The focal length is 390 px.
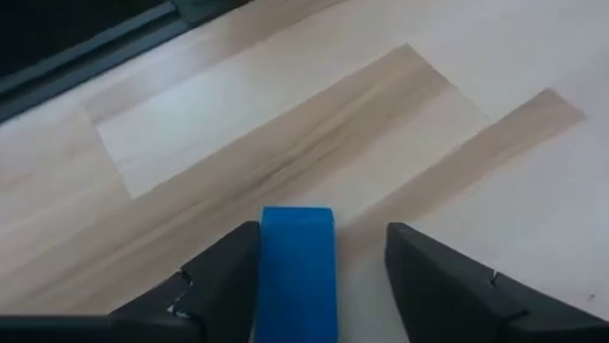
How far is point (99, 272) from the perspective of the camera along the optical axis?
3.49 inches

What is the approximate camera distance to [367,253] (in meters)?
0.088

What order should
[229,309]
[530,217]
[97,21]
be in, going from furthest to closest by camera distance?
[97,21] > [530,217] > [229,309]

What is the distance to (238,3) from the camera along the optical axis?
0.399 feet

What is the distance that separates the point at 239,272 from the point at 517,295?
0.156 feet

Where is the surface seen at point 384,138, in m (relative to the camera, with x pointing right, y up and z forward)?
(0.020, 0.008, 0.101)

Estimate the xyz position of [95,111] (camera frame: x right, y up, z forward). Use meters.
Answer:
(-0.058, 0.017, 0.107)

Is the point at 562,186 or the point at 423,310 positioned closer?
the point at 423,310

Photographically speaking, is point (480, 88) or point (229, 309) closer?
point (229, 309)

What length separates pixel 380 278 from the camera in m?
0.086

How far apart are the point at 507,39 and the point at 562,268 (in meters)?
0.064

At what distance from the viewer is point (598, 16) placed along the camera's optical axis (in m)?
0.116

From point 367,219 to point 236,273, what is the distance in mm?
35

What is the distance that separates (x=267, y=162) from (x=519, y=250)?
0.062 metres

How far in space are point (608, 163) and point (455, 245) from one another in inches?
1.75

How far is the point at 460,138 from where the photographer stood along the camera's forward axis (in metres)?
0.101

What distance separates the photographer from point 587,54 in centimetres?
11.0

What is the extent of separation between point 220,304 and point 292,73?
2.74 inches

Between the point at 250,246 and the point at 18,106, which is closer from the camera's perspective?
the point at 250,246

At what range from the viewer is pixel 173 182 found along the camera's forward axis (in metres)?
0.097

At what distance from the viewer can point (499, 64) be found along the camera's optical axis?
110mm

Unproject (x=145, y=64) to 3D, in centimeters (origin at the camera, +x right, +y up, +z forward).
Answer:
(-4.7, 3.1, 11.3)

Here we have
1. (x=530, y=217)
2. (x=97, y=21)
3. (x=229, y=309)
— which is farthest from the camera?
(x=97, y=21)
